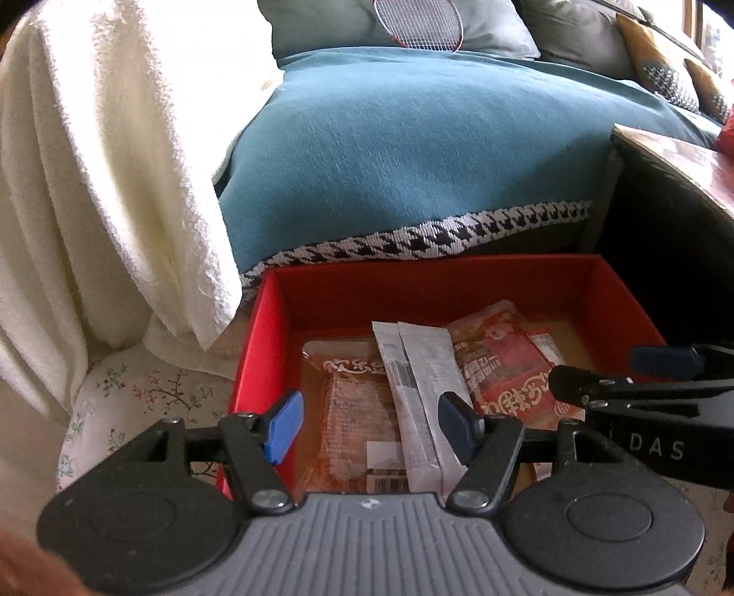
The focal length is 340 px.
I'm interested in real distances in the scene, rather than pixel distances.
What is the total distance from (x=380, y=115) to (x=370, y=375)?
0.601ft

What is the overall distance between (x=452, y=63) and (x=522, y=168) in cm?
33.9

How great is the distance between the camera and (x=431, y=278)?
0.837ft

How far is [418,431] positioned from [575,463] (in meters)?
0.14

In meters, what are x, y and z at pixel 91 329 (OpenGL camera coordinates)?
(-0.266, -0.011, -0.246)

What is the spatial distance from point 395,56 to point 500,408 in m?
0.57

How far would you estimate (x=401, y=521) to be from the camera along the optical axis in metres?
0.06

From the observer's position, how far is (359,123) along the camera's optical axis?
0.21m

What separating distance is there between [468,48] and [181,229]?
777mm

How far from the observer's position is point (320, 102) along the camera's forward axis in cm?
22.3

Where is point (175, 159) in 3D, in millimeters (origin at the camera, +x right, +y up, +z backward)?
(-105, 85, -147)

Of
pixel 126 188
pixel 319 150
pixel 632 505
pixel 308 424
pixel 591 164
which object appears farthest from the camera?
pixel 591 164

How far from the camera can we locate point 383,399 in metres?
0.22

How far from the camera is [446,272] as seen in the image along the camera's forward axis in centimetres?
25.2

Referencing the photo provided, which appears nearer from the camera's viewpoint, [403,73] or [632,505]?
[632,505]

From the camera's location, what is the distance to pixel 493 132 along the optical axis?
221mm

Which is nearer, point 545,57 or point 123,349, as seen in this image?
point 123,349

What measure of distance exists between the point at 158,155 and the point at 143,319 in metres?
0.17

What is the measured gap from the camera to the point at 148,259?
0.590ft

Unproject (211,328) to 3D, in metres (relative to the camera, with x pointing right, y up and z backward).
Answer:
(-0.100, -0.006, -0.200)

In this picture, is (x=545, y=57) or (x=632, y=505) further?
(x=545, y=57)

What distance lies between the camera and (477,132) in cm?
21.8

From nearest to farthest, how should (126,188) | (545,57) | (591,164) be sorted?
(126,188) < (591,164) < (545,57)
